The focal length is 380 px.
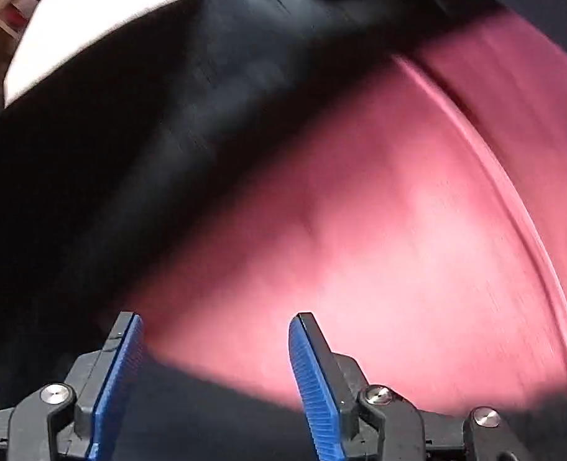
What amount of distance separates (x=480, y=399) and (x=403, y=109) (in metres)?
0.168

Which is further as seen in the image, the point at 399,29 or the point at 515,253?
the point at 399,29

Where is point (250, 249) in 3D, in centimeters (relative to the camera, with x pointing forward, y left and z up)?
(22.6, 1.9, -1.1)

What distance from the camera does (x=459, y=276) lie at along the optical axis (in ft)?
0.594

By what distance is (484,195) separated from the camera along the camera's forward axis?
0.188 meters

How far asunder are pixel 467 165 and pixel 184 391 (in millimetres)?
206

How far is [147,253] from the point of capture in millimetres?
241

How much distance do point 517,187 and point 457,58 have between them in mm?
96

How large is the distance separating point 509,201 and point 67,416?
213 mm

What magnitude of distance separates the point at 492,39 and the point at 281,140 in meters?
0.169

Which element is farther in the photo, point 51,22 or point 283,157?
point 51,22

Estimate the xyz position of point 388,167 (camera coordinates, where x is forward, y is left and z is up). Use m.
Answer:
(0.213, -0.061, 0.035)

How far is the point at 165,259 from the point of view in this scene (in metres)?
0.243

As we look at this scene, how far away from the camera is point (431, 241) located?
192 mm

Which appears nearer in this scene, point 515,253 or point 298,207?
point 515,253

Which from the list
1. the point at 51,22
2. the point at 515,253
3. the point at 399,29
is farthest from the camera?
the point at 51,22

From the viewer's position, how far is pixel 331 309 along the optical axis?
198mm

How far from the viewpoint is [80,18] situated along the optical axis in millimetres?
478

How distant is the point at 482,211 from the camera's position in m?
0.187

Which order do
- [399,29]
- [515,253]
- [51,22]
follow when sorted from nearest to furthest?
1. [515,253]
2. [399,29]
3. [51,22]

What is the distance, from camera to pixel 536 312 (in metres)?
0.162

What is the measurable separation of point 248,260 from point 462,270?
121mm

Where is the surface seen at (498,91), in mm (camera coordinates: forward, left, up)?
(202, -139, 84)
